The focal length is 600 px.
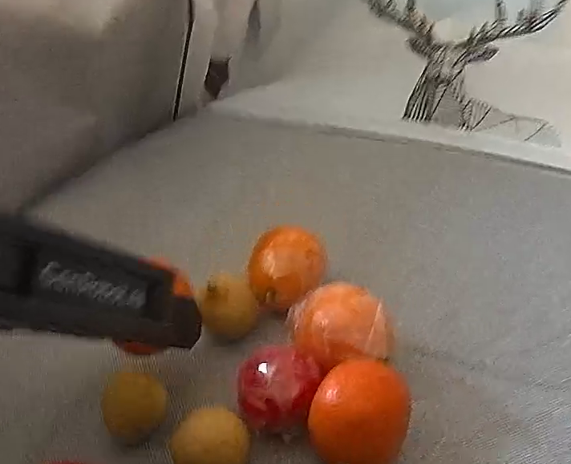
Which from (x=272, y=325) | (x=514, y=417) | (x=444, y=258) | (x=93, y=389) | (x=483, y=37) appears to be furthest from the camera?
(x=483, y=37)

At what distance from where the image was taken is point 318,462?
0.20 metres

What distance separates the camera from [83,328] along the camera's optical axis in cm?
12.1

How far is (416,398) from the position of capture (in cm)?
22.2

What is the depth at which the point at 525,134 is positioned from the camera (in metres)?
0.43

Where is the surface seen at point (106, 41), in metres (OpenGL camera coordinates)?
(-0.110, 0.121, -0.349)

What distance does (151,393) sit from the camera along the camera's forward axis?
0.21 meters

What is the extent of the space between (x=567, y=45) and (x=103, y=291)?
451mm

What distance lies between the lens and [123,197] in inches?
14.16

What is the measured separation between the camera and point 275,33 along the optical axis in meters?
0.54

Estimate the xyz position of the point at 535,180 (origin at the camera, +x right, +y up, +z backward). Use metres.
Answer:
(0.160, 0.038, -0.367)

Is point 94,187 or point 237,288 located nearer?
point 237,288

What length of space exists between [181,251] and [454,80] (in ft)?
0.91

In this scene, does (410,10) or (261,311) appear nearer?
(261,311)

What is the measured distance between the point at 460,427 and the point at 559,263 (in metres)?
0.13

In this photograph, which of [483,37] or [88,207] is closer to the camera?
[88,207]

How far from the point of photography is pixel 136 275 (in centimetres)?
13.2

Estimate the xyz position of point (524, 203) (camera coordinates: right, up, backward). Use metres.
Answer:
(0.143, 0.021, -0.344)

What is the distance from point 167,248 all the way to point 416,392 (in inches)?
6.23

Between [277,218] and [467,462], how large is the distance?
18.4 centimetres

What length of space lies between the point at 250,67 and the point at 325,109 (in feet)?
0.36

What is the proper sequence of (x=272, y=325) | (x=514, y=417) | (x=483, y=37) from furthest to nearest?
(x=483, y=37) > (x=272, y=325) > (x=514, y=417)

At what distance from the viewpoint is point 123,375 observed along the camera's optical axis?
21.2 centimetres
